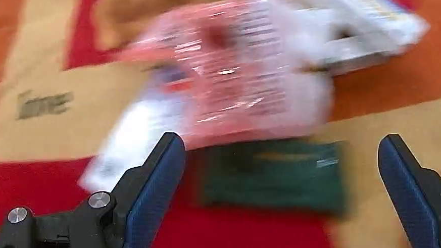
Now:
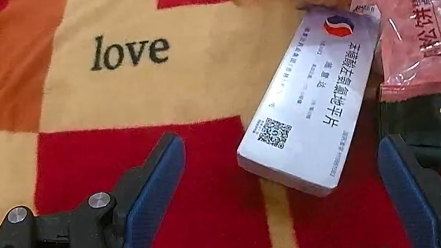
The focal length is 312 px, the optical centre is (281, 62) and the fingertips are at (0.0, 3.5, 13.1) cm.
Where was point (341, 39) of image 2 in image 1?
[178, 93]
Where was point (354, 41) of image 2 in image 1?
[188, 95]
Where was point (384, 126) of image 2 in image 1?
[199, 170]
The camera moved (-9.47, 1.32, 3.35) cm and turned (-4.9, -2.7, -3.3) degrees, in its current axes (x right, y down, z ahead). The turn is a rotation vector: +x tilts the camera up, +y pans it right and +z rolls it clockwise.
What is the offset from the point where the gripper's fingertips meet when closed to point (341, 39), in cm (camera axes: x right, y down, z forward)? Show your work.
Match in image 1: (178, 93)
Lens distortion: small
With the camera's turn undone = (178, 93) rotated by (4.9, 2.7, 3.3) degrees = (194, 61)
Parallax in x = 194 - 341 = -147 px
Pixels from centre = 194 - 281 = -87 px
Depth = (focal length * move right - pixels from centre * move ahead) / parallax = (312 * (-9.47) - (-87) * 3.35) / (-147) = (-2954.64 - (-291.45)) / (-147) = -2663.19 / (-147) = 18.1 cm
Right of the camera = (x - centre x) * depth / focal length = (341 - 281) * 18.1 / 312 = 3.5 cm
Down from the camera = (y - centre y) * depth / focal length = (39 - 62) * 18.1 / 312 = -1.3 cm
Offset = (right, down, depth) - fingertips = (3.5, -1.3, 18.1) - (0.0, 3.5, 13.1) = (3.5, -4.8, 5.0) cm
Is that point where the fingertips would close? no
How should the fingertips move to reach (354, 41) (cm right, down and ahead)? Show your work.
Match in image 1: (188, 95)
Lens distortion: small
With the camera's turn undone = (188, 95) rotated by (4.9, 2.7, 3.3) degrees = (203, 63)
Parallax in x = 203 - 354 = -151 px
Pixels from centre = 203 - 281 = -78 px
Depth = (focal length * move right - pixels from centre * move ahead) / parallax = (312 * (-9.47) - (-78) * 3.35) / (-151) = (-2954.64 - (-261.3)) / (-151) = -2693.34 / (-151) = 17.8 cm
Right of the camera = (x - centre x) * depth / focal length = (354 - 281) * 17.8 / 312 = 4.2 cm
Down from the camera = (y - centre y) * depth / focal length = (41 - 62) * 17.8 / 312 = -1.2 cm
Offset = (right, down, depth) - fingertips = (4.2, -1.2, 17.8) - (0.0, 3.5, 13.1) = (4.2, -4.7, 4.7) cm
Is that point where the fingertips would close? no
